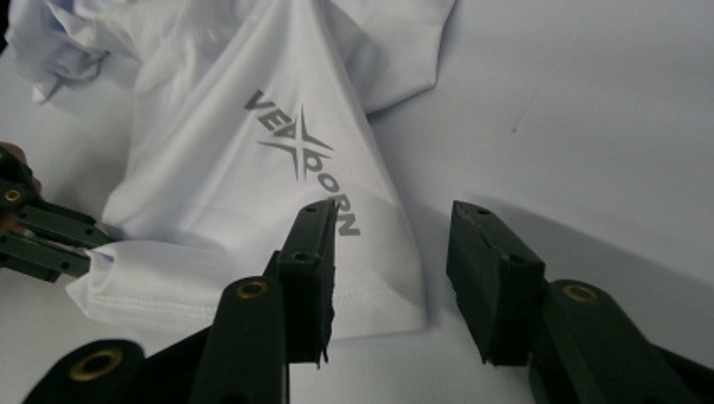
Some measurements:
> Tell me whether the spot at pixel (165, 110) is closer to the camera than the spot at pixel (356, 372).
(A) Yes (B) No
B
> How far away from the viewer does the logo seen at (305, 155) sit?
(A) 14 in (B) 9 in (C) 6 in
C
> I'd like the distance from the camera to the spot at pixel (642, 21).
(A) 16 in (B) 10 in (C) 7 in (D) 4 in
D
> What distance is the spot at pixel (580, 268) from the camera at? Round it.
4 in
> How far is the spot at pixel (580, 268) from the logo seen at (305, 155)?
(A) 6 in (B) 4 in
B
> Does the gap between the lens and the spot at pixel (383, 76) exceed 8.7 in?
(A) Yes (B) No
B
